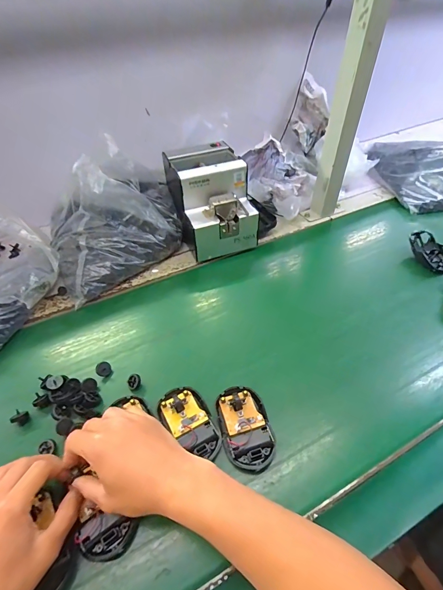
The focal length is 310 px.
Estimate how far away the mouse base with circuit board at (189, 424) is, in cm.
37.6
